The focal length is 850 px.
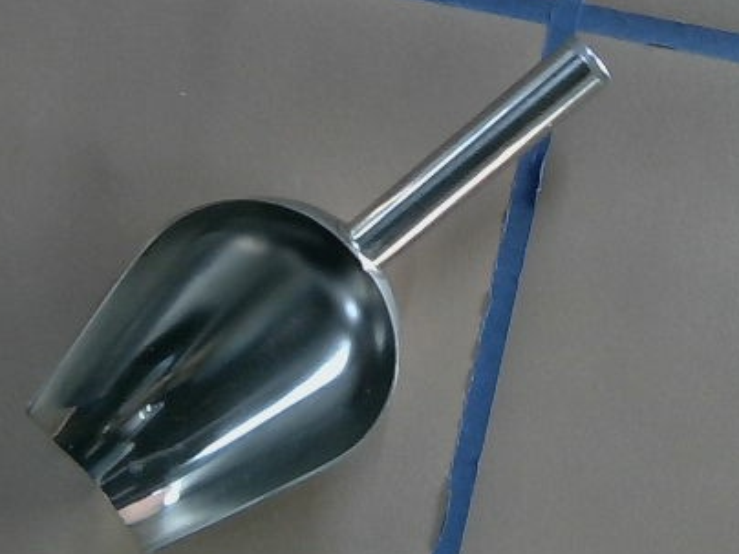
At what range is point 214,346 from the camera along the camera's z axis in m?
0.30

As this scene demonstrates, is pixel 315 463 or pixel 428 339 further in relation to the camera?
pixel 428 339

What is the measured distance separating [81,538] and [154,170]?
0.479 ft

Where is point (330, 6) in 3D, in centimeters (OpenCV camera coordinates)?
(-1.5, -10.0, 30.7)

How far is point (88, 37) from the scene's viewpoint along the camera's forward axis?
0.32 metres

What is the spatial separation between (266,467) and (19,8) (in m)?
0.19

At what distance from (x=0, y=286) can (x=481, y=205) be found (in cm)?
18.6

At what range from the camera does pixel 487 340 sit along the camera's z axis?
12.45 inches

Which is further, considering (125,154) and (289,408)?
(125,154)

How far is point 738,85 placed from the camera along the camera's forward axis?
11.79 inches

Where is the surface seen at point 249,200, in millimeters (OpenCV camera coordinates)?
(-39, -25, 277)

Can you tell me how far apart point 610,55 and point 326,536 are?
0.686 ft

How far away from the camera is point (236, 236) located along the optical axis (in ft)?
0.93

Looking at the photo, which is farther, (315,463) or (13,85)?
(13,85)

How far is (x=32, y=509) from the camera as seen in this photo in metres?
0.34

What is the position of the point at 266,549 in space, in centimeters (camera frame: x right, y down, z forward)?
(-4.0, 10.4, 33.3)

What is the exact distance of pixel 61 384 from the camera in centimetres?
31.1

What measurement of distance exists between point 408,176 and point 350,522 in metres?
0.14

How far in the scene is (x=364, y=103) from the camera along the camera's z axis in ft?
1.02

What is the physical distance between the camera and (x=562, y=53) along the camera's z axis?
0.25 meters

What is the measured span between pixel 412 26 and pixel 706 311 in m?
0.15
